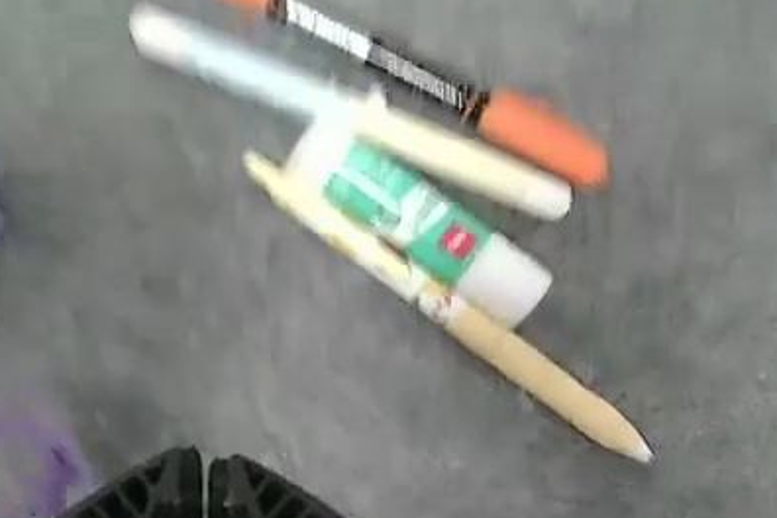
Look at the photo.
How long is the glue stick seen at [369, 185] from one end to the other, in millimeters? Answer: close to 83 millimeters
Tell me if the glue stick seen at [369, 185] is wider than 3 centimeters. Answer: Nope.
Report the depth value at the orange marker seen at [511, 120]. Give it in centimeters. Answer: Estimated at 26.1 centimeters.
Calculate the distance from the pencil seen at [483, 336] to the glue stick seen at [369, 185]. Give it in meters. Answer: The distance is about 0.054 meters.
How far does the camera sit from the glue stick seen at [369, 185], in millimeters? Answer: It's 253 millimeters away.
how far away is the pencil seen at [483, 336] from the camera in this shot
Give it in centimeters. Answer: The camera is 25.0 centimeters from the pencil seen at [483, 336].
